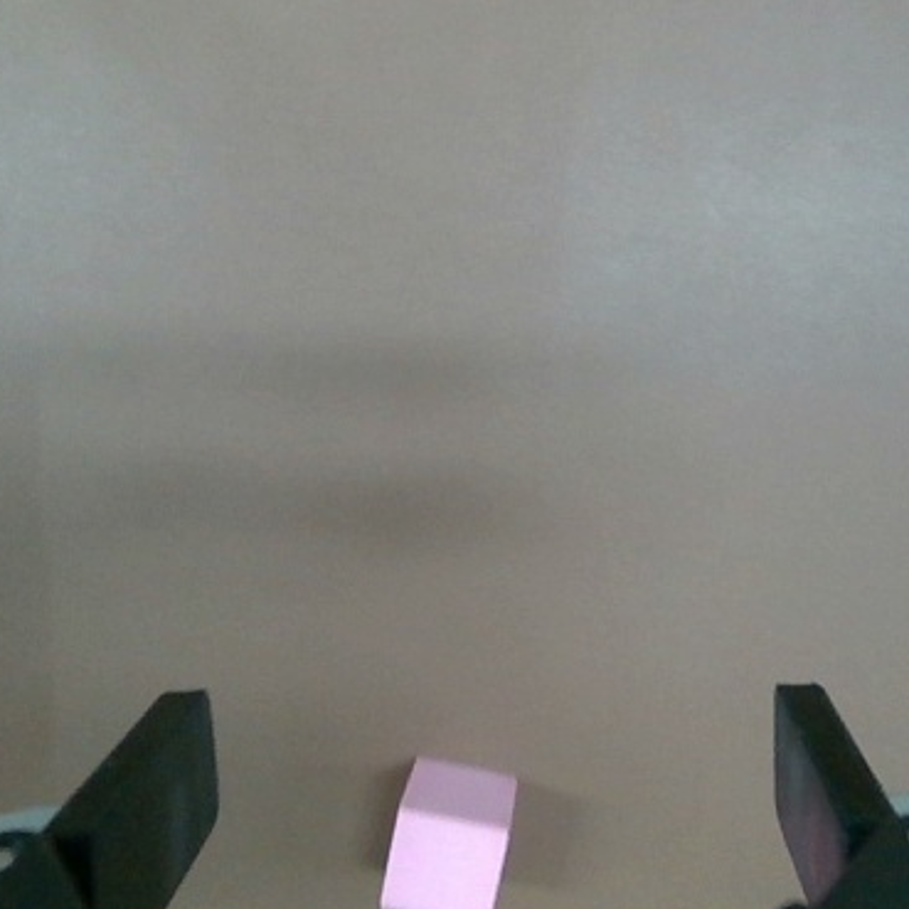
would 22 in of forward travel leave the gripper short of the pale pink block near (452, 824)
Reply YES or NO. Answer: NO
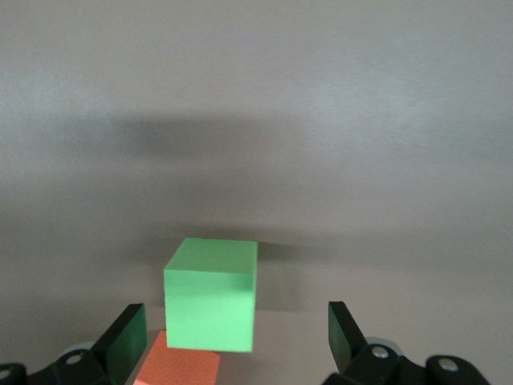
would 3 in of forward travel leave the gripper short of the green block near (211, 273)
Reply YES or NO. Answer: NO
